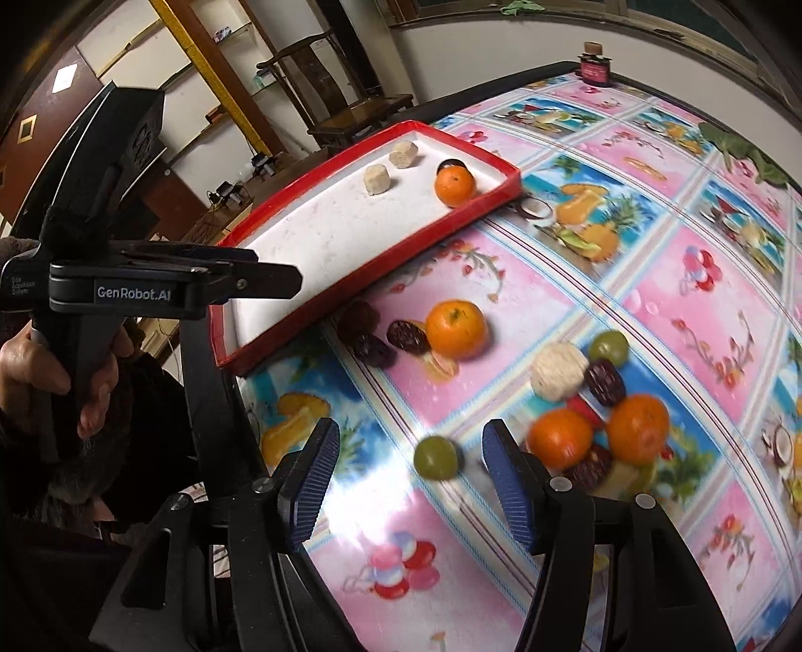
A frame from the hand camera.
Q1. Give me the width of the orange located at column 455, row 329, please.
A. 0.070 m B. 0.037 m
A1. B

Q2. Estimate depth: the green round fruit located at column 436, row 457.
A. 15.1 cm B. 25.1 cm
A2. A

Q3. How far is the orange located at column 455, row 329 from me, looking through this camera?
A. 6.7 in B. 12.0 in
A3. A

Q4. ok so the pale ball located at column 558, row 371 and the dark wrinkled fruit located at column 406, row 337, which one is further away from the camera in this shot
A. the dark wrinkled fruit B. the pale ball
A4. A

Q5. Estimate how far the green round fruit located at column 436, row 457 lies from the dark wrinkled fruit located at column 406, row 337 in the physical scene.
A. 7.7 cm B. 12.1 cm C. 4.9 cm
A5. A

